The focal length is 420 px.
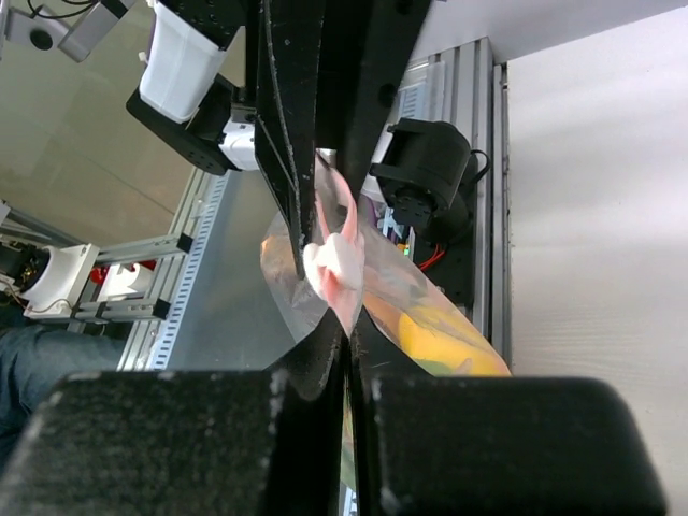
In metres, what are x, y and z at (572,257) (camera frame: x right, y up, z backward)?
(0.219, 0.004, -0.409)

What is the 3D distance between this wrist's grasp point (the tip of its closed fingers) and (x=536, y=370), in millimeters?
291

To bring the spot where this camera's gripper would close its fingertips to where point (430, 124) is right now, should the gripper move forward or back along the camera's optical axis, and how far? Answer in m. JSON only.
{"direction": "forward", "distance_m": 0.239}

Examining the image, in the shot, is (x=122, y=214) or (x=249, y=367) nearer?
(x=249, y=367)

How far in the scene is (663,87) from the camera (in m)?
0.439

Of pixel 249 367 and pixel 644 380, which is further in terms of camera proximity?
pixel 249 367

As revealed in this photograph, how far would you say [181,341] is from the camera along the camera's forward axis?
2.072ft

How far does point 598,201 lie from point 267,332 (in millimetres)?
414

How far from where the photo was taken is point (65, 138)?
1.626 m

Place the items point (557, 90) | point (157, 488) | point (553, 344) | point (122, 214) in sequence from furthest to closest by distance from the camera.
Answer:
point (122, 214)
point (557, 90)
point (553, 344)
point (157, 488)

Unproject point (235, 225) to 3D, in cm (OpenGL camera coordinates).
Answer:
(-18.5, 5.9, -69.0)

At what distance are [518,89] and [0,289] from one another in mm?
941

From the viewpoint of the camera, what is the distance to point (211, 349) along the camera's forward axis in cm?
59.2

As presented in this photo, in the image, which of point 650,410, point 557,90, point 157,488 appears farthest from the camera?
point 557,90

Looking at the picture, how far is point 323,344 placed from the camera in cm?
10.1

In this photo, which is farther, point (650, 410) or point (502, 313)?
point (502, 313)

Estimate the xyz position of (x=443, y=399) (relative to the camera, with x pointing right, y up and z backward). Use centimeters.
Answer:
(0.8, -1.1, -3.4)

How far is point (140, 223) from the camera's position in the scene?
198.5 centimetres

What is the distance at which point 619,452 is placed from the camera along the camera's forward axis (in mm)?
31

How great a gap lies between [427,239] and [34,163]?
5.708ft

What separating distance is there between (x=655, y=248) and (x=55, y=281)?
3.094 feet

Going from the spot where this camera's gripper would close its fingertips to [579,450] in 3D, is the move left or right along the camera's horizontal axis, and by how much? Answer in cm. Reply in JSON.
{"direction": "right", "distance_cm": 1.8}

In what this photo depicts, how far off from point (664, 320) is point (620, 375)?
0.059 meters

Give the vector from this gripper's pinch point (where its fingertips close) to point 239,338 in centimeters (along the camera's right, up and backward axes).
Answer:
(-14.9, -8.8, -42.6)

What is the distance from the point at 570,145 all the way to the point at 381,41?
1.289 ft

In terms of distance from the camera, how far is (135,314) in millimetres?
691

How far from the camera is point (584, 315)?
378 mm
